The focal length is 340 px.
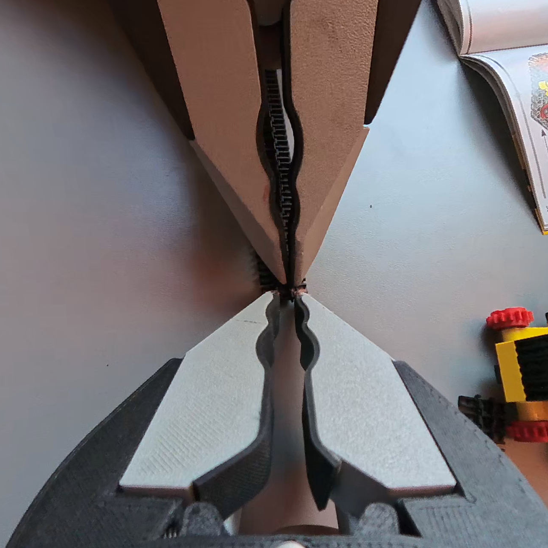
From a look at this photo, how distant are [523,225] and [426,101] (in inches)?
3.46

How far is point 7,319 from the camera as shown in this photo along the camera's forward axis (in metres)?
0.145

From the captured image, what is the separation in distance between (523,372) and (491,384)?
0.025 metres

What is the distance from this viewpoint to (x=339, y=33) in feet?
0.364

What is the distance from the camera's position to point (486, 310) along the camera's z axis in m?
0.161

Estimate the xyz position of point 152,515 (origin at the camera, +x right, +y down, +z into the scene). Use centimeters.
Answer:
(-2.1, 4.2, 5.4)

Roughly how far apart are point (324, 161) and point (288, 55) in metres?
0.031

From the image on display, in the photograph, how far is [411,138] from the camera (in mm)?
198

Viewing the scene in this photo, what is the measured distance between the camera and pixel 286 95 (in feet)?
0.382

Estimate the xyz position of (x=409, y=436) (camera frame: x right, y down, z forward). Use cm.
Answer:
(2.9, 3.5, 6.8)

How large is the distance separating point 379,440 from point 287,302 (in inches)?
3.61

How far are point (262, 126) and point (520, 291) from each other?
0.145m

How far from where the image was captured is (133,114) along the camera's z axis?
0.621 feet

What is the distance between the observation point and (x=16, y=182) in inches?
6.68

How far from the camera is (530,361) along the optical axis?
0.124 metres

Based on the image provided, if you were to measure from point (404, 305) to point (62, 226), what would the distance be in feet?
0.525

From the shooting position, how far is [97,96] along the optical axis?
0.192m

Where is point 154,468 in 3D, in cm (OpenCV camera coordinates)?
(-2.3, 3.8, 6.3)
